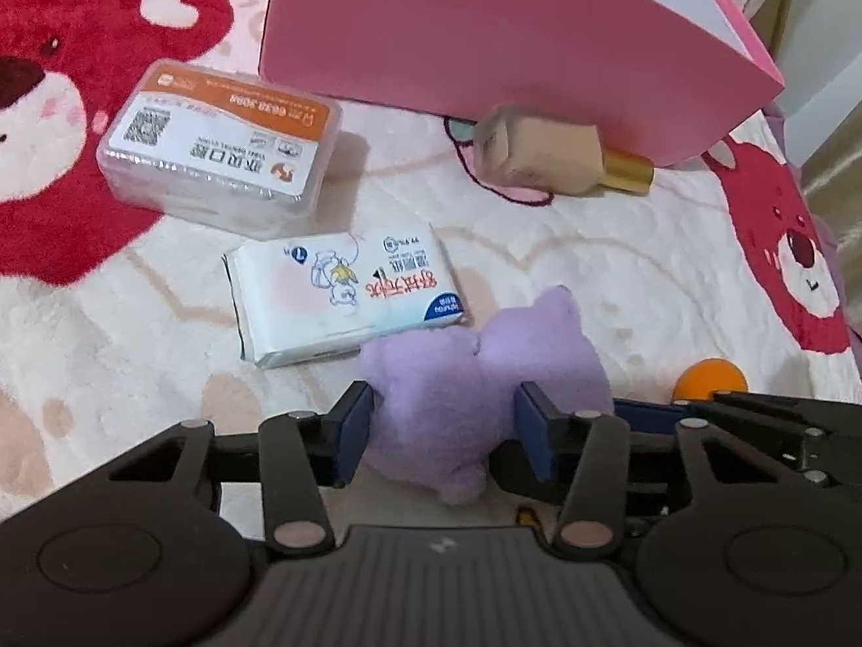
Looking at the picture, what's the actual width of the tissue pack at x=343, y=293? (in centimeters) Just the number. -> 4.3
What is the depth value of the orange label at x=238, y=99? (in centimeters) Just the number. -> 17.1
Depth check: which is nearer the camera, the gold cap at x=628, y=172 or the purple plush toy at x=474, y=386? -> purple plush toy
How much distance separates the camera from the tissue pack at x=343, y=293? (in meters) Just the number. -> 0.167
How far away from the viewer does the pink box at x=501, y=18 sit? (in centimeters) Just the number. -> 18.5
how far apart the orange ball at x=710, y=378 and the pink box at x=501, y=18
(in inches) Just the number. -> 7.6
